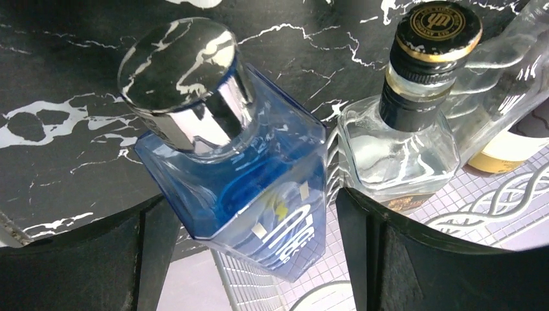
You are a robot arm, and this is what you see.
Viewed upside down, would the blue bottle at (x=231, y=148) look lower in the photo than the silver cap at (x=186, y=87)? no
If you guide a person facing the camera toward the silver cap at (x=186, y=87) by clock directions, with 12 straight ahead, is it closer to 3 o'clock or 9 o'clock? 3 o'clock
If the image were rotated by two quarter turns, would the silver cap at (x=186, y=87) sit on the right or left? right
